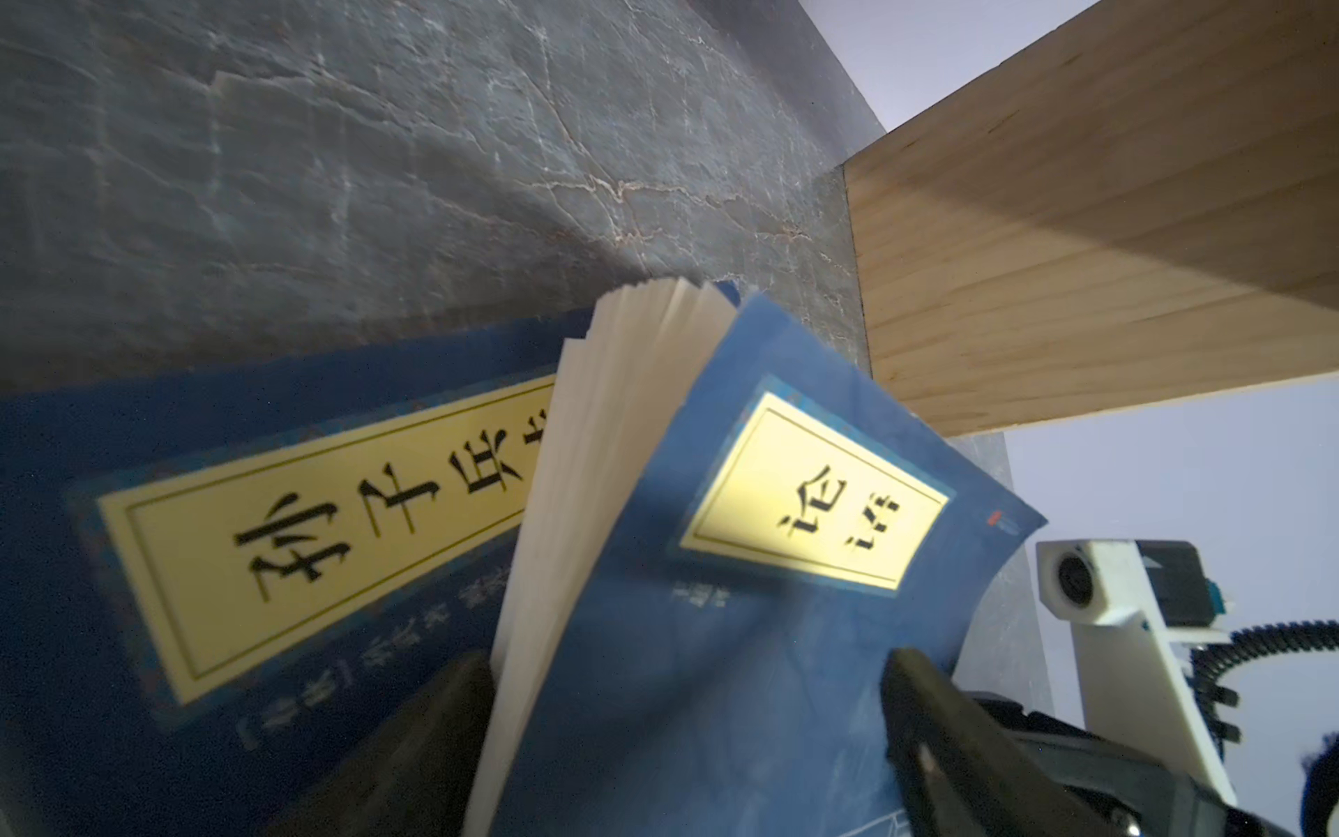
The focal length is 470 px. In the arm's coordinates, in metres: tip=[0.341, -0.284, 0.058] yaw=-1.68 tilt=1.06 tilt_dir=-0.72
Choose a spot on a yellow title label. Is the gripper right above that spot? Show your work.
Yellow title label: pixel (811, 507)
Where the gripper would land: (556, 663)
Gap right in the picture ≈ 0.030 m
Gap up in the picture ≈ 0.033 m
Picture right, in the arm's axes = (cos(yaw), sin(yaw)) = (cos(-1.68), sin(-1.68)) = (-0.109, -0.994)
Picture up, in the arm's axes = (-sin(yaw), cos(yaw)) = (0.994, -0.109)
Move = gap right × picture right + gap up × picture up = 0.030 × (-0.109, -0.994) + 0.033 × (0.994, -0.109) = (0.030, -0.033) m
Goal = tip + move = (0.341, -0.284) + (0.030, -0.033) = (0.371, -0.317) m
Length of the move = √(0.030² + (-0.033)²) = 0.045 m
Lined up (within 0.02 m)? 0.045 ≥ 0.02, so no
